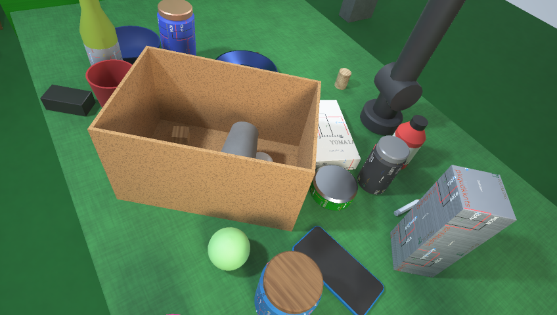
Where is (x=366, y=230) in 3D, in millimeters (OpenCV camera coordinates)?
(157, 131, 588)

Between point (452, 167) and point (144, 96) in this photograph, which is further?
point (144, 96)

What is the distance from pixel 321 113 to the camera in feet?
2.344

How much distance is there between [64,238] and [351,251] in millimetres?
1371

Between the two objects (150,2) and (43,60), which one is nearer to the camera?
(43,60)

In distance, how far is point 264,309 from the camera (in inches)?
16.78

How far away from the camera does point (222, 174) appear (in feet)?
1.517

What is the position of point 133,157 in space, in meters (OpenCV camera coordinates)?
(-0.201, 0.000, 0.457)

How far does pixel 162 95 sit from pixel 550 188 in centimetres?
242.6

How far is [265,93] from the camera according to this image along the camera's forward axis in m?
0.592

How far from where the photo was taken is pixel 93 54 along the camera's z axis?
62.2 centimetres

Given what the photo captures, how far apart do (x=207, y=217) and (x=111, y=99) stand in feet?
0.774

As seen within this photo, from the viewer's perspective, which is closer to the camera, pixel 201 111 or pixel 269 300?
pixel 269 300

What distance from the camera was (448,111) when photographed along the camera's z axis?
2.407 m

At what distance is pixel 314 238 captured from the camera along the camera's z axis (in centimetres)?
55.4

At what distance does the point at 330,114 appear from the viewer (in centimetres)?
71.7

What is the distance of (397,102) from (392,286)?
359mm
